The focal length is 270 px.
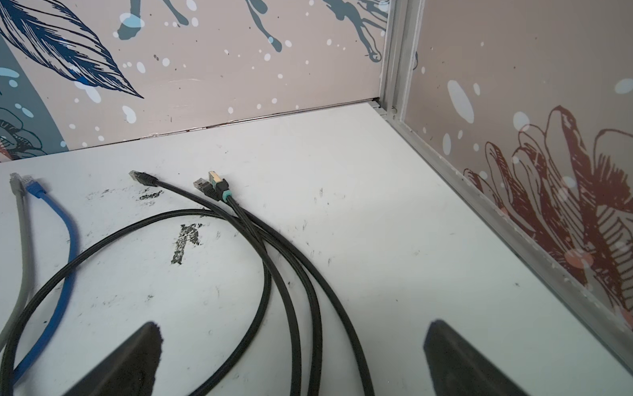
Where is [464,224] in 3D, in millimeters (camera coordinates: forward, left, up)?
(269, -138, -22)

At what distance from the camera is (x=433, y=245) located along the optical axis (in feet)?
0.827

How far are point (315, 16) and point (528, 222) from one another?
0.382 m

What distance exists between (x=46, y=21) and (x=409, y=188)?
51.5 centimetres

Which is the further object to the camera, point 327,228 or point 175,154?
point 175,154

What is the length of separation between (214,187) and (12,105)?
371 millimetres

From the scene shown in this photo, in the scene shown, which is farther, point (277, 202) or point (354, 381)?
point (277, 202)

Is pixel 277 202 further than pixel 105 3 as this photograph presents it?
No

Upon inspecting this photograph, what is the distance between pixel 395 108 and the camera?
495 millimetres

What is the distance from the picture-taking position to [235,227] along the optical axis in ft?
0.846

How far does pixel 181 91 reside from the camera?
0.419 metres

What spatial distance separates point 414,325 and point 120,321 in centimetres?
22.0

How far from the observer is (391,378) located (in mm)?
180

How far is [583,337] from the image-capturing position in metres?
0.200

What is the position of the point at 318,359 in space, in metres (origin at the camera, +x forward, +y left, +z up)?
(0.182, 0.000, -0.098)

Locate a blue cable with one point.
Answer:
(73,241)

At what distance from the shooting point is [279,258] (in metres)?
0.244

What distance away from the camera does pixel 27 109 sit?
37.1 cm
